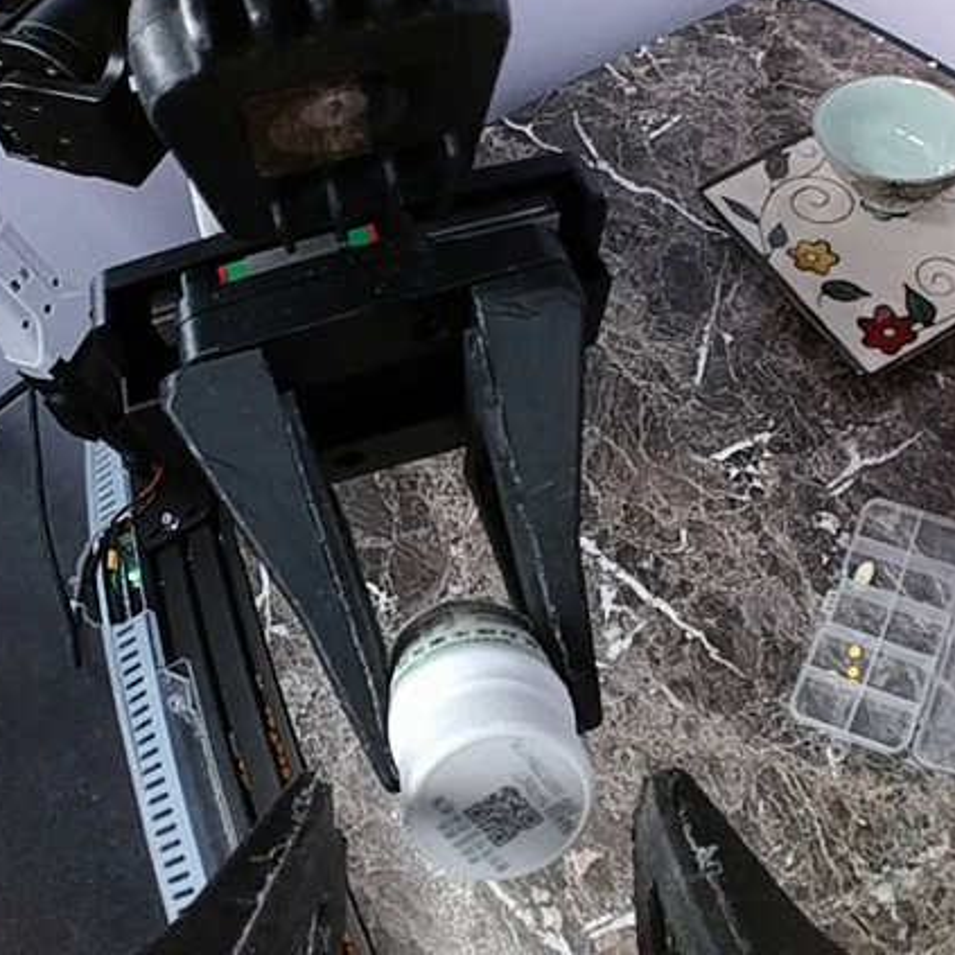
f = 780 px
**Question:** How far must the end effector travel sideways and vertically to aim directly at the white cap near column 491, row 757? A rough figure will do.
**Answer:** 0 mm right; 10 mm up

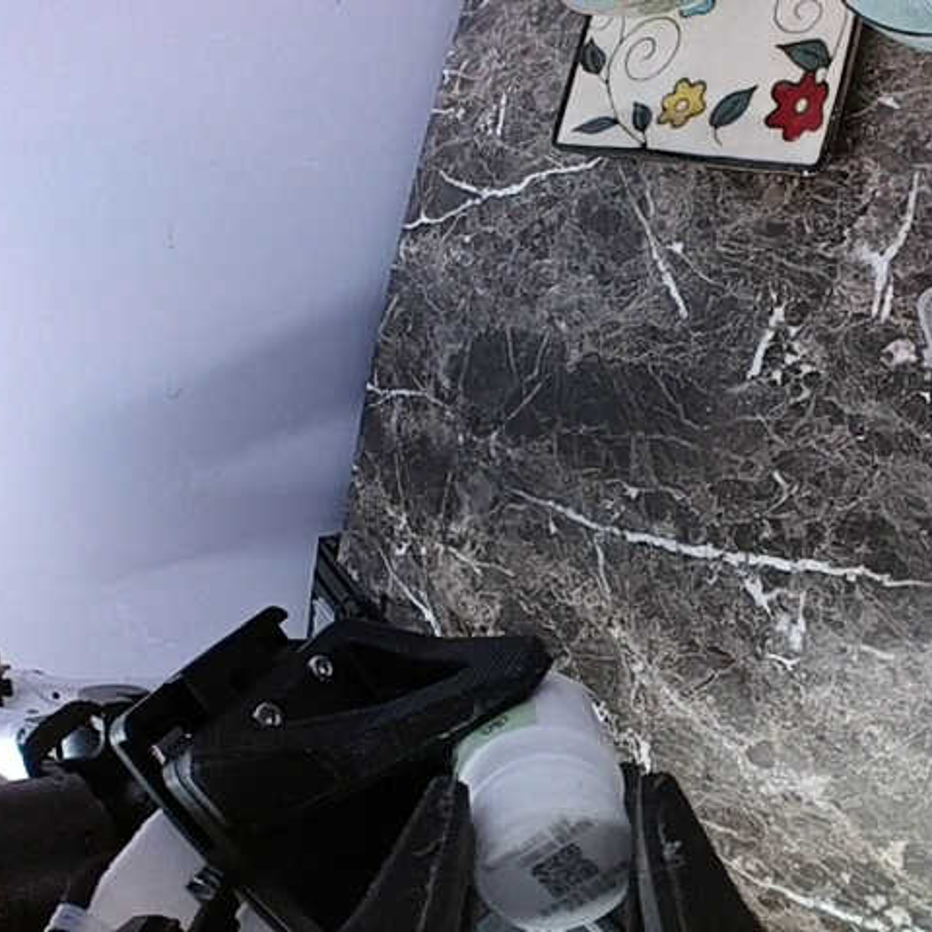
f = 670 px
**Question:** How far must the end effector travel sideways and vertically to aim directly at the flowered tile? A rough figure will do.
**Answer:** 94 mm right; 142 mm up

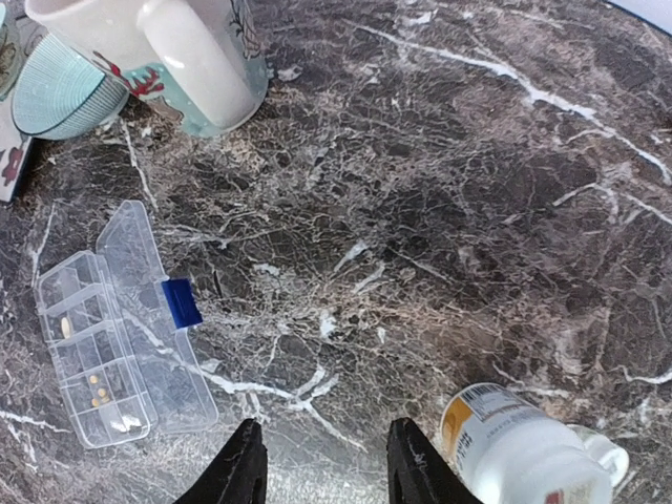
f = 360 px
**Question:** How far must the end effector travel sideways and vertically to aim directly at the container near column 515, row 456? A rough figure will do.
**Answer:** 67 mm right; 23 mm down

